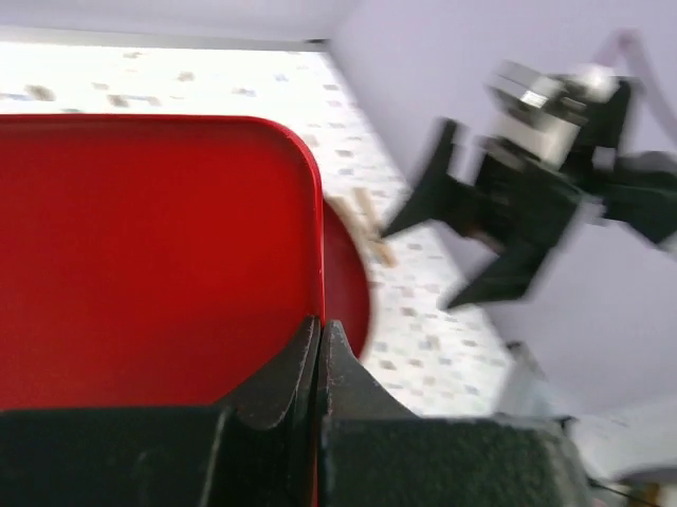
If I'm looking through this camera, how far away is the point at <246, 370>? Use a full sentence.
The estimated depth of the point at <246, 370> from the camera is 14.6 centimeters.
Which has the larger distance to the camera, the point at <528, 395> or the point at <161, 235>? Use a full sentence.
Of the two, the point at <528, 395> and the point at <161, 235>, the farther is the point at <528, 395>.
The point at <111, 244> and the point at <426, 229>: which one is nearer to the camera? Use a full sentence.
Checking the point at <111, 244> against the point at <426, 229>, the one with less depth is the point at <111, 244>.
